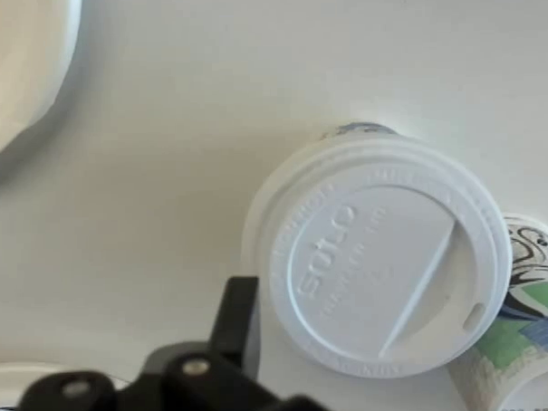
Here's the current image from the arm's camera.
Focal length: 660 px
Would the white Solo lid at pixel column 376, row 246 make it through a 10 cm-wide passage? Answer: yep
Where along the depth axis is the white Solo lid at pixel column 376, row 246, counting from the camera? Use centimetres. A rough figure will do. Reply in plain English. Answer: Looking through the camera, the white Solo lid at pixel column 376, row 246 is about 22 cm away.
